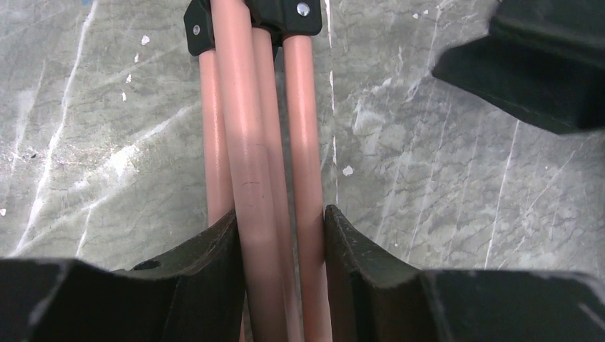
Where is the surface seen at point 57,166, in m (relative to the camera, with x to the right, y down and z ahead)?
(-0.106, -0.003, 0.132)

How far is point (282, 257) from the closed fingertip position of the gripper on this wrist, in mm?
34

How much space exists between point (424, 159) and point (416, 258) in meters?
0.068

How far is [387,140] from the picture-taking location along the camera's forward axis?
0.201 metres

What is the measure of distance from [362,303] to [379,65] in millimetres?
175

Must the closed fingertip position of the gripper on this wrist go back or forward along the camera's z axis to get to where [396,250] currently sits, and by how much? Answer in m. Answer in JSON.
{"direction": "forward", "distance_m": 0.053}

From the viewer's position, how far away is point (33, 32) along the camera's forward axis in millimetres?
130

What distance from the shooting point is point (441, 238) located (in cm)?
21.8

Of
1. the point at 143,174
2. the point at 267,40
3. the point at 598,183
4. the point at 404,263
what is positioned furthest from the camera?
the point at 598,183

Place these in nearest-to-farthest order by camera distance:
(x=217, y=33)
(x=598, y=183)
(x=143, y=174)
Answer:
(x=217, y=33)
(x=143, y=174)
(x=598, y=183)

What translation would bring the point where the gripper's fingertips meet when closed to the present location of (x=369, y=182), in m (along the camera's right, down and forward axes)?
(0.049, -0.011, 0.046)

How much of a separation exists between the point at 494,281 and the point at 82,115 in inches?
6.36

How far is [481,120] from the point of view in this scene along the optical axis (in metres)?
0.236

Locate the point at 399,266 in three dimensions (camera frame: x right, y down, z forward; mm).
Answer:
(24, 23, 76)

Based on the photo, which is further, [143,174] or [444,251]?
[444,251]

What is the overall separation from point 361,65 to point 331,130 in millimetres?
48

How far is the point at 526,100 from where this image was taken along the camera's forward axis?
15.1 cm

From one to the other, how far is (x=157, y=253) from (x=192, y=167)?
0.045m

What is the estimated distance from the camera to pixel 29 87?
0.423 ft

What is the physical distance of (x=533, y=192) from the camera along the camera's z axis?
0.259m

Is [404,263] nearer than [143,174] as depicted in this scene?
Yes

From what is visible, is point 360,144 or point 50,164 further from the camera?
point 360,144

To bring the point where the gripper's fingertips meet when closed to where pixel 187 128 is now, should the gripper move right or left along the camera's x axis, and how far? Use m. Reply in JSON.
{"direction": "left", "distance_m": 0.051}

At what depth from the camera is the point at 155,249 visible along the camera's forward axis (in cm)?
14.7

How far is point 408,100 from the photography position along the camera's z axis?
0.683 feet

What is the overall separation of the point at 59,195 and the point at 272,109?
0.100 meters

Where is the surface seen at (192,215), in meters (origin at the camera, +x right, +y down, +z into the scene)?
(-0.055, 0.021, 0.153)
